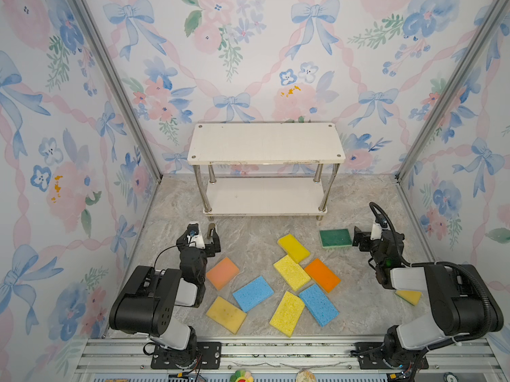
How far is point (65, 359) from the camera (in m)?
0.695
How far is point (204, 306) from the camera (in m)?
0.846
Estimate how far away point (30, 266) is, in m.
0.576
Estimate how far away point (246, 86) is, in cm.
93.9
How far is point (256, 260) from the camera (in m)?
0.959
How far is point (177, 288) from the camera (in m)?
0.518
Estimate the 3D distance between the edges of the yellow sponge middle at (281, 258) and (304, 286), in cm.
12.4
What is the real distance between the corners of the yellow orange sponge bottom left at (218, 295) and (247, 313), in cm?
11.1
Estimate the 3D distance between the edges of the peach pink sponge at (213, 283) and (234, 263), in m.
0.099
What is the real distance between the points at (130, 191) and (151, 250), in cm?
25.9
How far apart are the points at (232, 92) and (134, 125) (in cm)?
41.9
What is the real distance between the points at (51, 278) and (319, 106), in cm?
100.8
